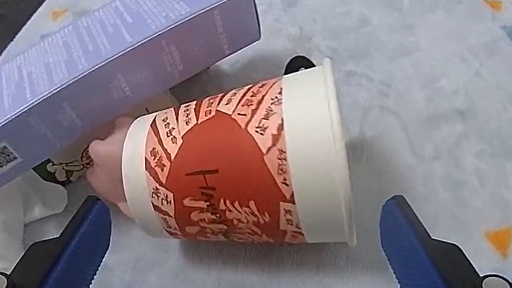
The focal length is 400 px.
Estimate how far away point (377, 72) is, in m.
0.217
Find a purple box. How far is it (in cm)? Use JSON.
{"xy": [114, 58], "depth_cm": 15.4}
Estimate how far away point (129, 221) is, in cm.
18.3
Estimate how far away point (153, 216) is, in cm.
14.2
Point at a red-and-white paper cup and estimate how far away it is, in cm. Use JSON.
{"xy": [252, 163], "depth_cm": 12.6}
